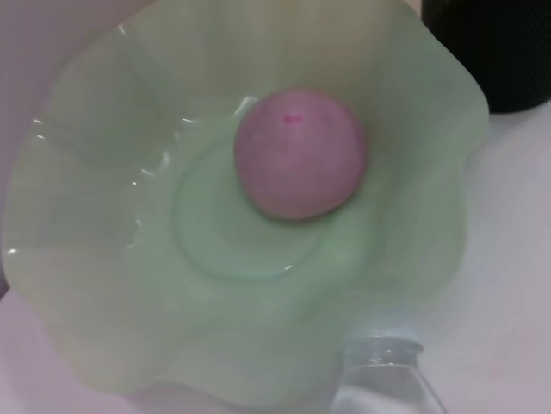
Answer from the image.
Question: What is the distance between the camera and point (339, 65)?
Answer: 276 millimeters

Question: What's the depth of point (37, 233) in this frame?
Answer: 253 millimeters

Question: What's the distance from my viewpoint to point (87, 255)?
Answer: 262 millimeters

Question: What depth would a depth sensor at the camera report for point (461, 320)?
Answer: 232 millimeters

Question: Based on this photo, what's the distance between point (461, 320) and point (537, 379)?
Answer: 36 millimeters

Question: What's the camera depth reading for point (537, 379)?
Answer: 215 millimeters

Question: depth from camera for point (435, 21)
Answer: 244 millimeters

